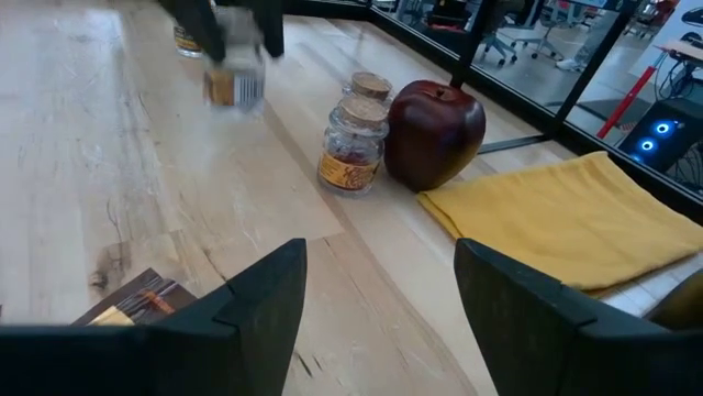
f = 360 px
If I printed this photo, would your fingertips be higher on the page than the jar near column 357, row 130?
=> No.
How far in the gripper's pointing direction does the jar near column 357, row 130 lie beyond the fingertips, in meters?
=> Moving straight along its axis, the tool tip reaches the level of the jar near column 357, row 130 after 0.121 m.
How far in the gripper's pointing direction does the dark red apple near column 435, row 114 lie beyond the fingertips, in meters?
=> Moving straight along its axis, the tool tip reaches the level of the dark red apple near column 435, row 114 after 0.133 m.
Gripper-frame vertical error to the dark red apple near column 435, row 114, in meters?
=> The TCP, moving up or down in the gripper's own frame to center on the dark red apple near column 435, row 114, needs to go 0.025 m up.
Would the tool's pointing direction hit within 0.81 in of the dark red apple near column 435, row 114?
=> no
